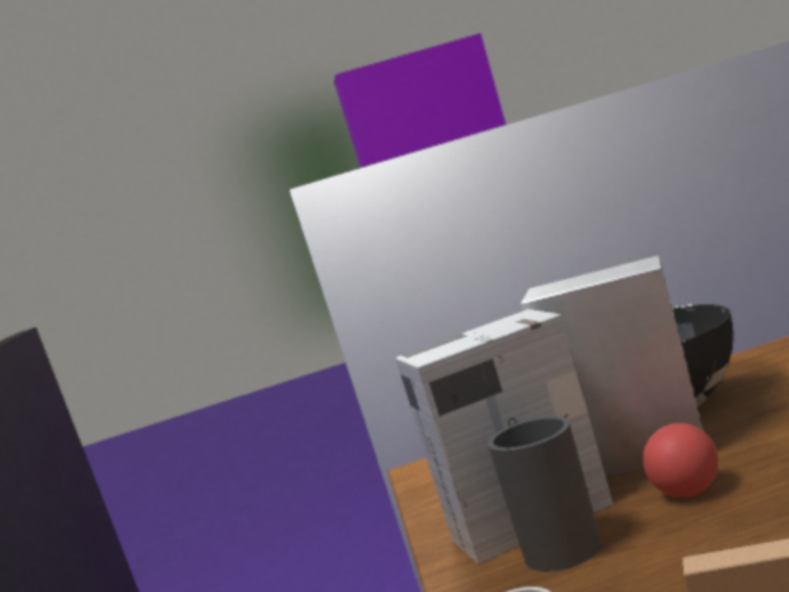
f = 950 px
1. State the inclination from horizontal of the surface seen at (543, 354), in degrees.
~90 degrees
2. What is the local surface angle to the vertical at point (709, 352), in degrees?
~11 degrees
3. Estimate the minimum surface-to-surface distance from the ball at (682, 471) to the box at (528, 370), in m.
~0.03 m
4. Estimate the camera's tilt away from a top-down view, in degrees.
~83 degrees
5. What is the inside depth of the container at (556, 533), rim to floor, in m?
~0.09 m
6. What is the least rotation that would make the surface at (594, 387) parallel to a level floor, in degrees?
~90 degrees
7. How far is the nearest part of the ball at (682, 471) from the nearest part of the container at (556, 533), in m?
~0.06 m
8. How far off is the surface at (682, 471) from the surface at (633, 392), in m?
~0.11 m
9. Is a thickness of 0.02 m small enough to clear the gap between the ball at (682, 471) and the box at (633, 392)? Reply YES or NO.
YES
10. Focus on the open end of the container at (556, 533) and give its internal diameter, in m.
~0.05 m
